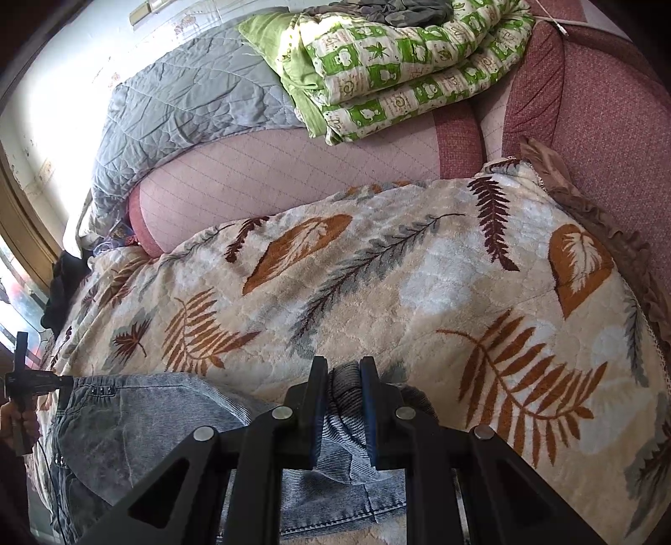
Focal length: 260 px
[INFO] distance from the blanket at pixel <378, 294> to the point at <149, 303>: 39.3 cm
